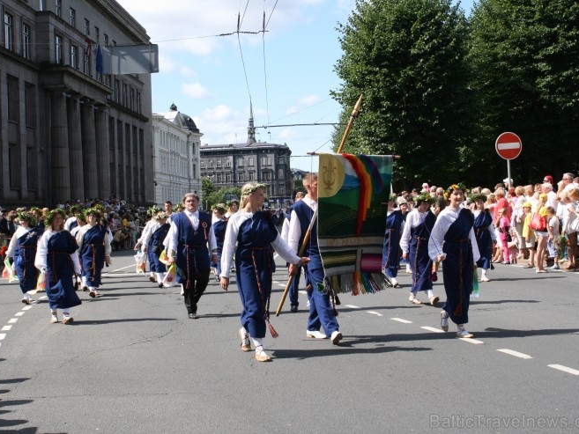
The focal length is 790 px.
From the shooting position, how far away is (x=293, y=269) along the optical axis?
9219 millimetres

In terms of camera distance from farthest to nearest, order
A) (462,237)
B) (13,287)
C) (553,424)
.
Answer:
(13,287)
(462,237)
(553,424)

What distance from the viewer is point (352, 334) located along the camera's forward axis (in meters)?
10.0

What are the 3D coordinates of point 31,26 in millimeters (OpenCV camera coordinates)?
(-14473, -10671, 44660)

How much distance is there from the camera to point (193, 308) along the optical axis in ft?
40.2

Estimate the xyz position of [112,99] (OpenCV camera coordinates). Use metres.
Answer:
(-14.26, -9.44, 64.07)

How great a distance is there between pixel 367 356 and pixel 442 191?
11.9m

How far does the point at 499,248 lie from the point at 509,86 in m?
16.5

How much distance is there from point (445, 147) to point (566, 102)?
18.1ft

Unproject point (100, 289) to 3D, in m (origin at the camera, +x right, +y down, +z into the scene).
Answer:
(-4.35, 1.67, 18.35)

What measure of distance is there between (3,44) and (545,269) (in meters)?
31.2

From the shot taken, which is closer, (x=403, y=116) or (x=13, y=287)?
(x=13, y=287)

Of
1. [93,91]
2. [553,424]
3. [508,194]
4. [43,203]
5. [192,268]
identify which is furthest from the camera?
[93,91]

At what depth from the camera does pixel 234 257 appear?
9.24 meters

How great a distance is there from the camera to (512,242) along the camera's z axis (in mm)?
21380

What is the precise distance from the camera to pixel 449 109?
3527cm

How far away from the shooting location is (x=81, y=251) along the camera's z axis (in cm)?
1730

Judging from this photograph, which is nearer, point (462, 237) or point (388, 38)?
point (462, 237)

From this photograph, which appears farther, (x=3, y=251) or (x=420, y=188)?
(x=420, y=188)

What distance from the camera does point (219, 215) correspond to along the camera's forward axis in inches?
762

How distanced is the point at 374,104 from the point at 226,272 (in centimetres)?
2762

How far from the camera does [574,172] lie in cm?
3945

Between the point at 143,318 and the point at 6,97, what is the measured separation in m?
31.8
